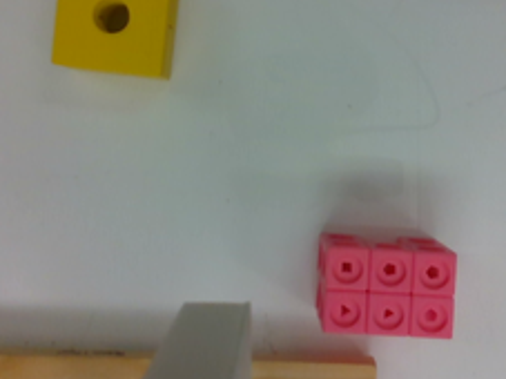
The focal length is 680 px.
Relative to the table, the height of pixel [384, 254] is 4 cm.
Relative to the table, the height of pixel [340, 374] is 2 cm.
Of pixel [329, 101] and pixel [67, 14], pixel [329, 101] is lower.
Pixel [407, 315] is 4 cm above the table.
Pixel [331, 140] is 0 cm above the table.
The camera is 34 cm above the table.
